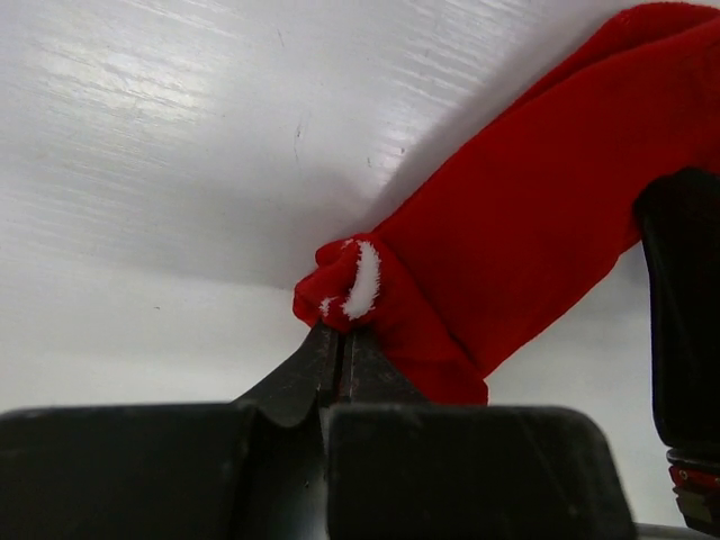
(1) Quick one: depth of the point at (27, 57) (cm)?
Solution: Its depth is about 10.8 cm.
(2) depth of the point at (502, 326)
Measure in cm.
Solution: The camera is 16.3 cm from the point at (502, 326).
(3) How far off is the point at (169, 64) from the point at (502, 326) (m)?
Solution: ~0.135 m
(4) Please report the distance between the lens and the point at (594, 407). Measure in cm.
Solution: About 21.9 cm.
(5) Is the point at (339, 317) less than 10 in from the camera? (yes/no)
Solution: Yes.
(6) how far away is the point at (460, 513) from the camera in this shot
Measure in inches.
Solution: I'd say 1.2 in.
